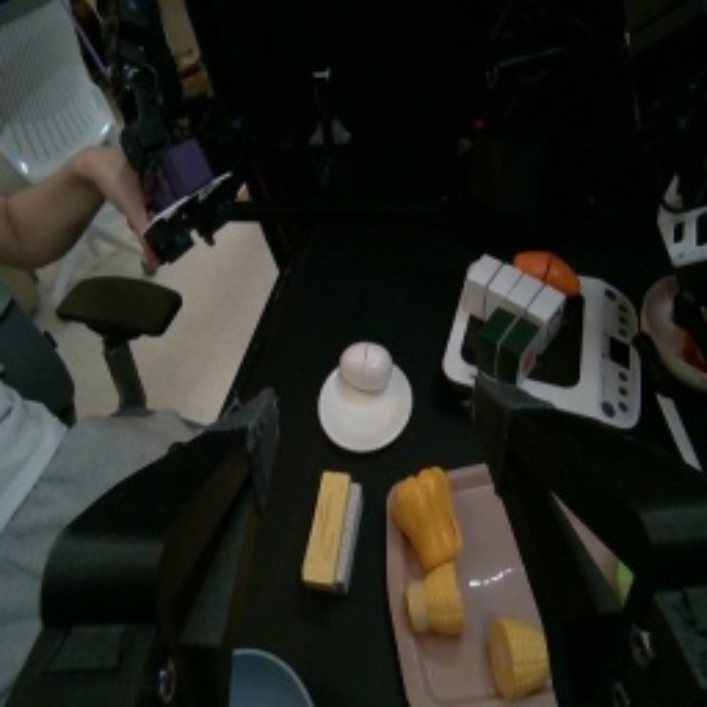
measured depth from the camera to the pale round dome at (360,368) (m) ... 0.45
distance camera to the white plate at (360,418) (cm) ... 44
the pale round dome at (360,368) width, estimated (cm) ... 5
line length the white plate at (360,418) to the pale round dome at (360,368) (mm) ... 38
